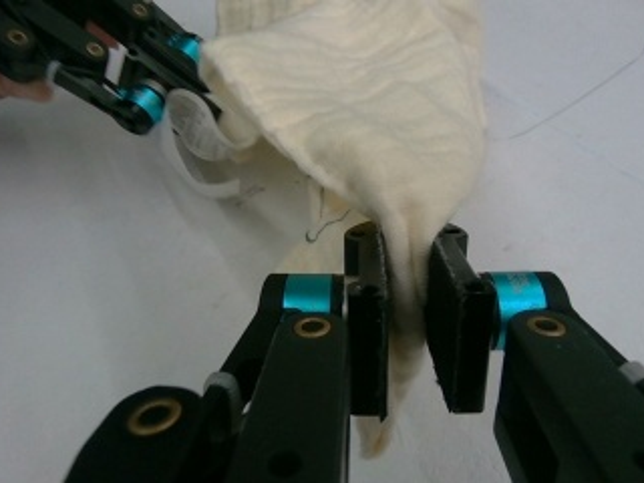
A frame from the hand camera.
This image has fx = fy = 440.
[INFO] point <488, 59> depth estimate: 24.8 cm
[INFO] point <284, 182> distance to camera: 21.3 cm
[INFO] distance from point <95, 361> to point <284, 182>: 10.9 cm
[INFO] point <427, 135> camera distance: 14.7 cm
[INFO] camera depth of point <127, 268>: 19.7 cm
